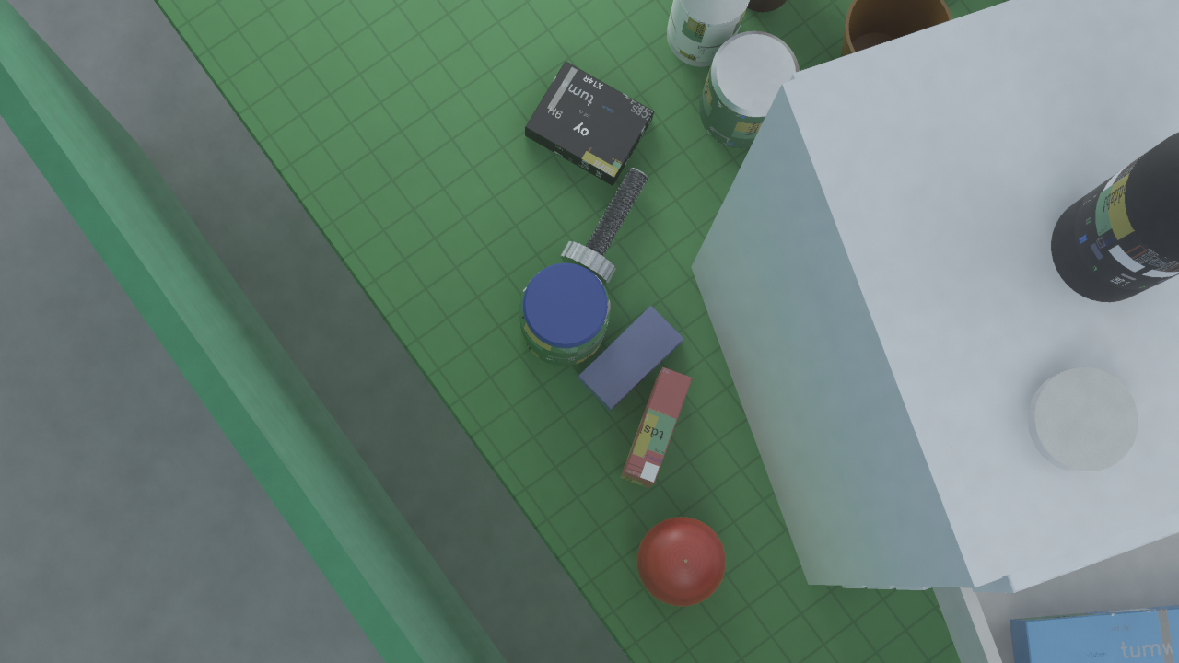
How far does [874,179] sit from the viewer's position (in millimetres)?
910

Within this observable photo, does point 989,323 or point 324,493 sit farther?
point 324,493

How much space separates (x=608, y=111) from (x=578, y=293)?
0.19 meters

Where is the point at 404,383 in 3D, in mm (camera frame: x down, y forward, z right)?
(66, 2087, -233)

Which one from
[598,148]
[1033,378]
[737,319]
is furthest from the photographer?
[598,148]

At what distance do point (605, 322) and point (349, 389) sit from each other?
798mm

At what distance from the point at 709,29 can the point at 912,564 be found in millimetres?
554

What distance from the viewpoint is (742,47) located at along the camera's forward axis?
4.500ft

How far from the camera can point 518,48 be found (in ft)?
4.85

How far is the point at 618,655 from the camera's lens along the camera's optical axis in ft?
6.71

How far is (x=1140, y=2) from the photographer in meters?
0.93

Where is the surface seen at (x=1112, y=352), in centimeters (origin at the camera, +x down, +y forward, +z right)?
(1.1, 90.0, 28.4)

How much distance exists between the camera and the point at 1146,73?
0.92 meters

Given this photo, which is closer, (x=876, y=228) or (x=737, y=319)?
(x=876, y=228)

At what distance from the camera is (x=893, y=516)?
101.1 cm

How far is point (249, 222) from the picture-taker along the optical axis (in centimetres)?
211.2

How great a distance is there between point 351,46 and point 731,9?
35.2 centimetres
